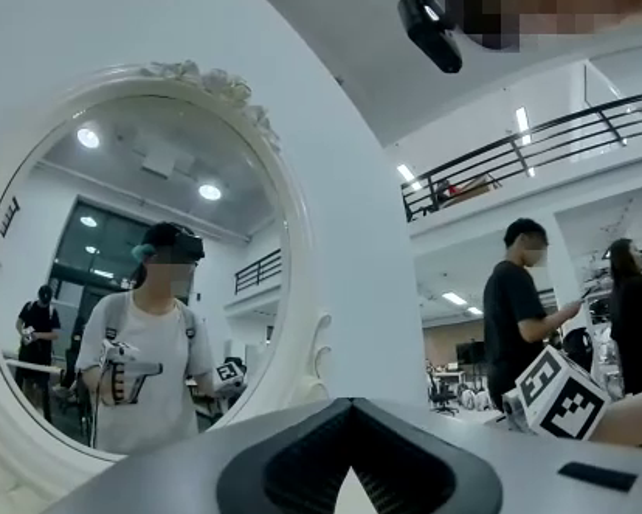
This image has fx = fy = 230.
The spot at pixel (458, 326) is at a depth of eighteen feet.
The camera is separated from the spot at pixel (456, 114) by eleven feet.
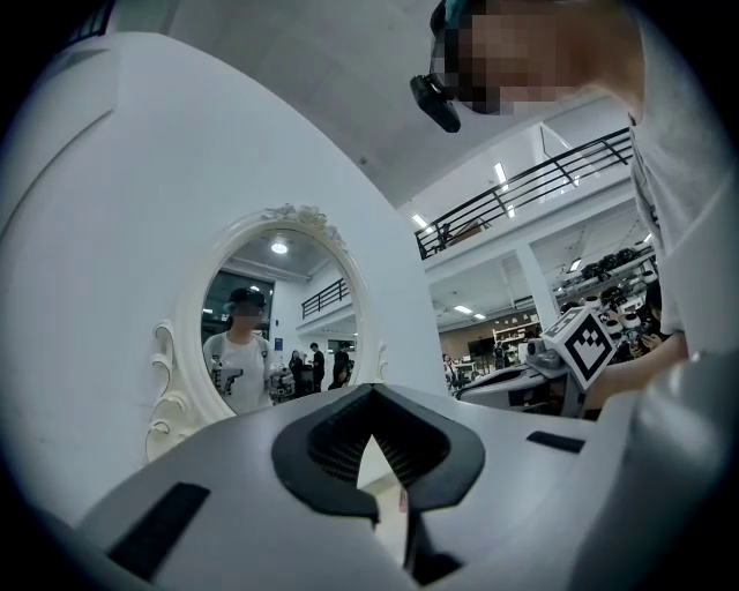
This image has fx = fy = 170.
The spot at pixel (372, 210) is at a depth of three feet.
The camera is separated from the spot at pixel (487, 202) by nine feet.
